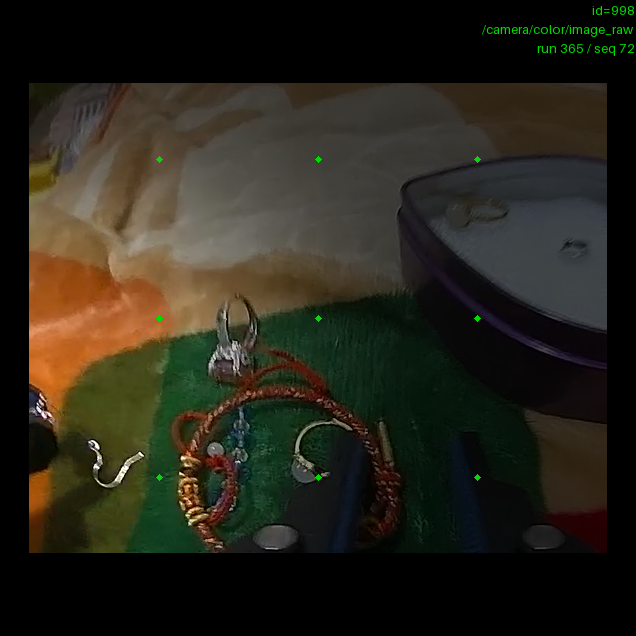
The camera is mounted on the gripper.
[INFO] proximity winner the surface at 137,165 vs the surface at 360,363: The surface at 360,363.
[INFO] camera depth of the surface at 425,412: 13.3 centimeters.
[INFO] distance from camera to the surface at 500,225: 15.5 centimeters.
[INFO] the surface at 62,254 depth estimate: 20.6 centimeters.
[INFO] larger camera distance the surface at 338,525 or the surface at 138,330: The surface at 138,330.
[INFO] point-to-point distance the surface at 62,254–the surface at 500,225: 19.6 centimeters.
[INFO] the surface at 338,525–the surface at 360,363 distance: 7.3 centimeters.
